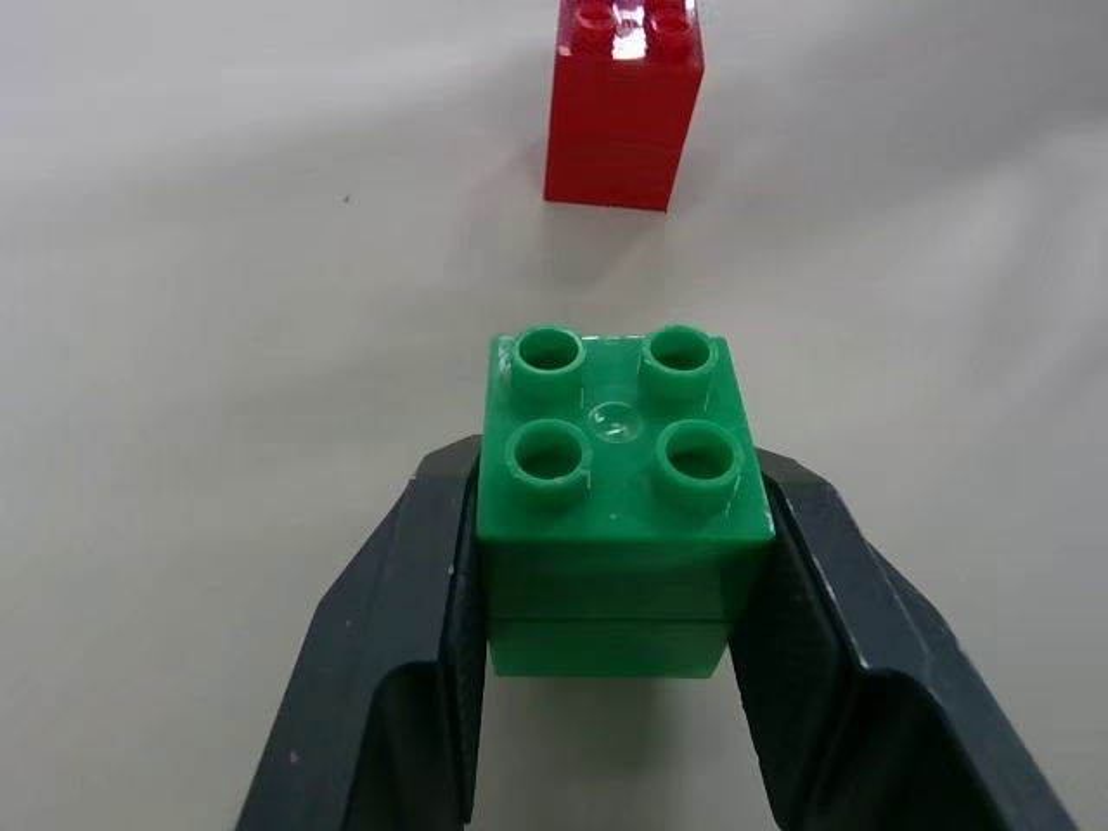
What distance is the green cube near (x=625, y=509) from the camera at in millimetres?
Answer: roughly 71 millimetres
how long is the green cube near (x=625, y=509) actually, not in the image
(in millimetres)
Answer: roughly 45 millimetres
To pick up the green cube near (x=625, y=509), how wide is it across in millimetres?
Answer: roughly 30 millimetres
